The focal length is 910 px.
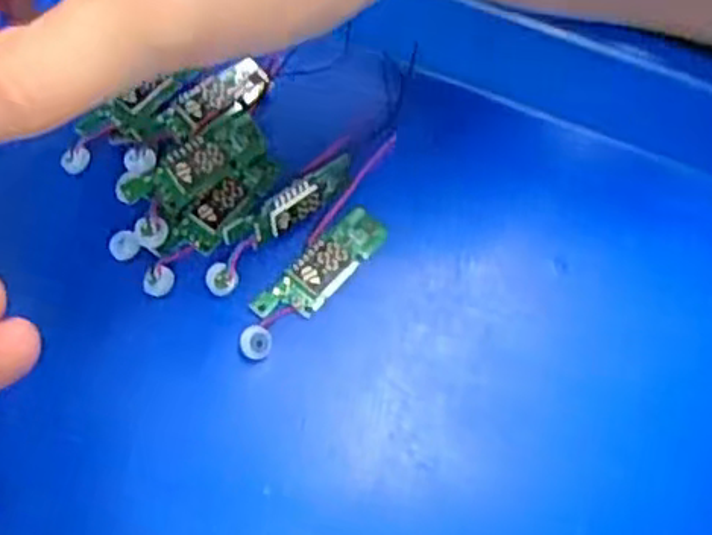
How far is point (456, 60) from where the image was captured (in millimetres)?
265

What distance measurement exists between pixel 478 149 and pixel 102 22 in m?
0.145

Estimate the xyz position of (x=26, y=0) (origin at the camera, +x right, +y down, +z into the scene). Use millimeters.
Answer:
(-75, -60, 203)

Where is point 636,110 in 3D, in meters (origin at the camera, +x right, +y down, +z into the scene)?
(0.080, -0.045, 0.263)

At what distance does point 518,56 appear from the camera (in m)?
0.261

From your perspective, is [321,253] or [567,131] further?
[567,131]

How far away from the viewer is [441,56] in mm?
265

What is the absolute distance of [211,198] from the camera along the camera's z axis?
0.241 metres

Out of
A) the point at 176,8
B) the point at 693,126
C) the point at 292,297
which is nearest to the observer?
the point at 176,8

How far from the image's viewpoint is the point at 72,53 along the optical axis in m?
0.159

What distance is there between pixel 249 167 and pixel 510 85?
81mm

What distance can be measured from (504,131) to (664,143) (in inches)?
1.79

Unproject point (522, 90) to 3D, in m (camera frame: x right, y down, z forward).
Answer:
(0.049, -0.052, 0.267)

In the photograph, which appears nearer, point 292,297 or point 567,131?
point 292,297

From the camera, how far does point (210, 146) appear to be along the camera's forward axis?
0.243 metres

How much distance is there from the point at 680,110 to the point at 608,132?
0.067 feet

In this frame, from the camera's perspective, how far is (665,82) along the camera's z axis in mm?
256

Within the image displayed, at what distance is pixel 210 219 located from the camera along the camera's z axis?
23.9cm

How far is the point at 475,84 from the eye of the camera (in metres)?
0.269

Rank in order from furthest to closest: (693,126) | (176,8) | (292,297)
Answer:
(693,126), (292,297), (176,8)

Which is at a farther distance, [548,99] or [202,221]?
[548,99]
